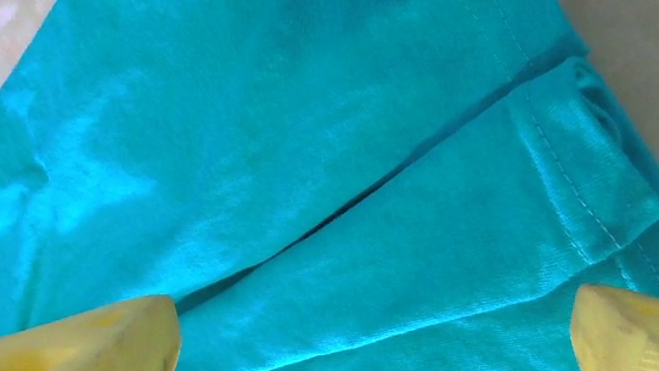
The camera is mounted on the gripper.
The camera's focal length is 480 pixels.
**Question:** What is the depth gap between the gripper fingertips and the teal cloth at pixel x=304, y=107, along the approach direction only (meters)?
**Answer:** 0.056 m

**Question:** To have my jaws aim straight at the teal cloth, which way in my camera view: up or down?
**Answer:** Up

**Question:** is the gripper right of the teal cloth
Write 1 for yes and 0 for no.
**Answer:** 1

